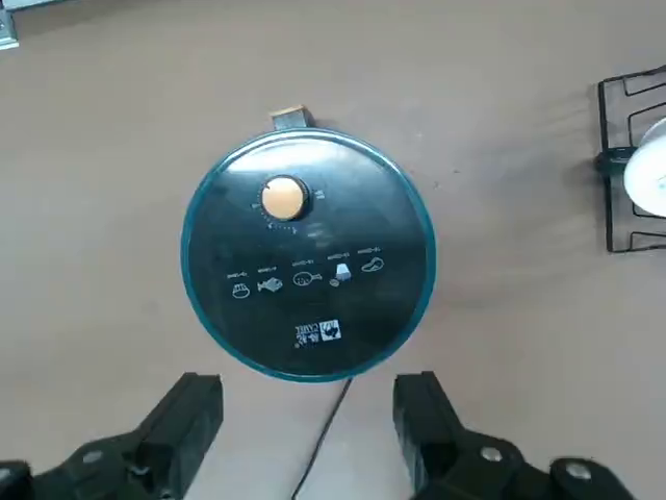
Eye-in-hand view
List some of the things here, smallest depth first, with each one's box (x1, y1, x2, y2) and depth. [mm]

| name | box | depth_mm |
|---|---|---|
| white round object | [261, 176, 307, 221] | 299 |
| metal bracket | [271, 105, 315, 130] | 428 |
| black wire rack | [595, 65, 666, 253] | 466 |

